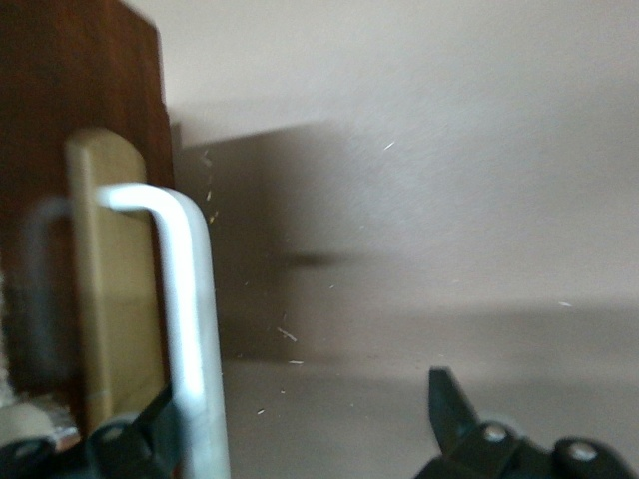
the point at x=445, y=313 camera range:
250 millimetres
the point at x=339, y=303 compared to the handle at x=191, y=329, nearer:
the handle at x=191, y=329
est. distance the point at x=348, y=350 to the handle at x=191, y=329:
166 millimetres
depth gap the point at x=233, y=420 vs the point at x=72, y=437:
199 millimetres
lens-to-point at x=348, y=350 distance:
272 millimetres
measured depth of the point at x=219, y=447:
129 millimetres
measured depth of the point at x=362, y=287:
266 millimetres
